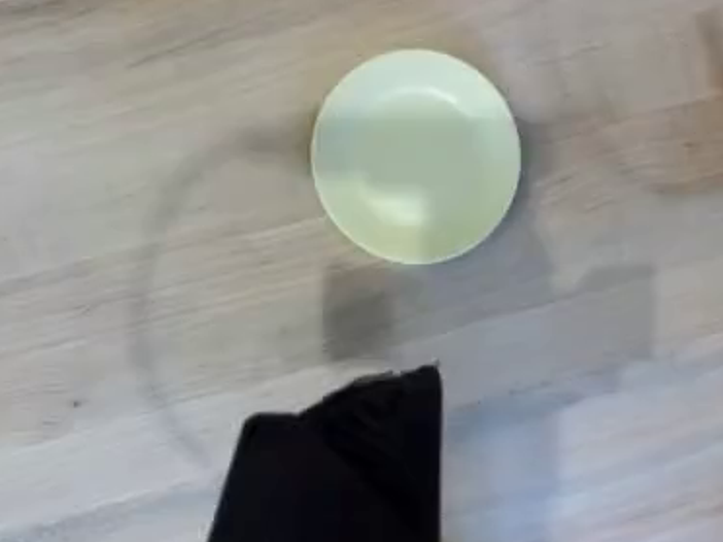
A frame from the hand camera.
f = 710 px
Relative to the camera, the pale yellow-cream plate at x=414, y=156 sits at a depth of 39 cm.
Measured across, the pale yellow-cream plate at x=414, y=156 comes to 12 cm.
